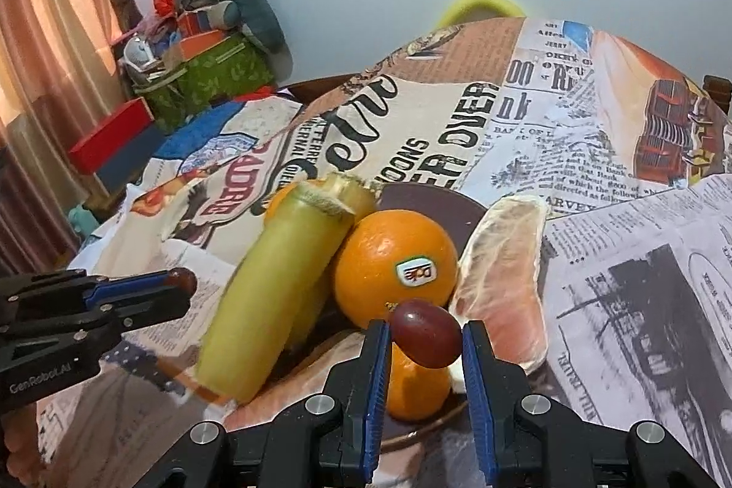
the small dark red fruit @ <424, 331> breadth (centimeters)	3
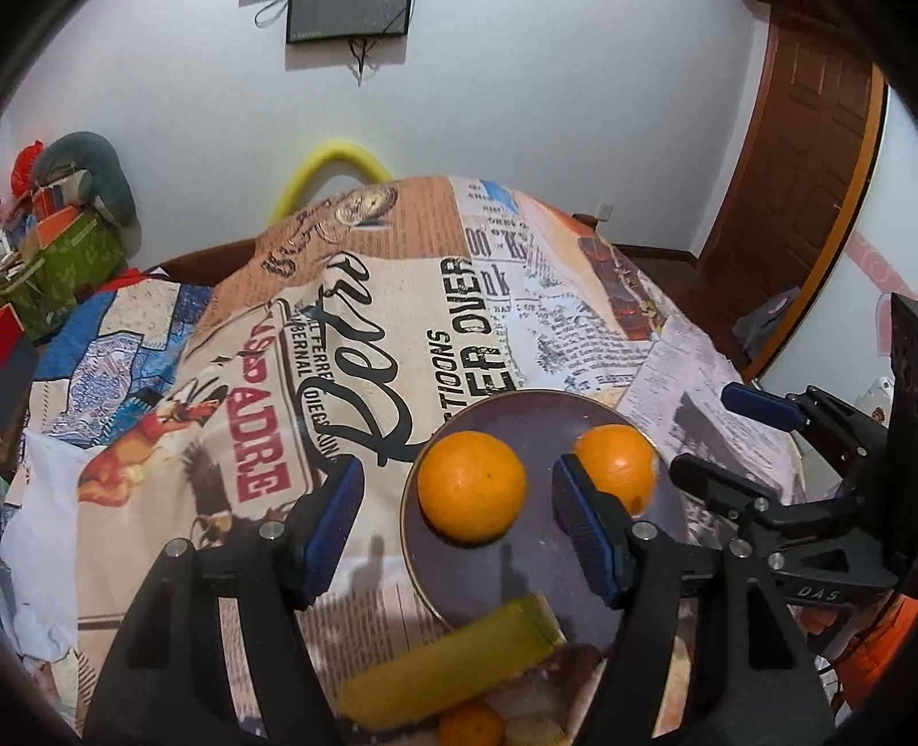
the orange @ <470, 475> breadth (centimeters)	6
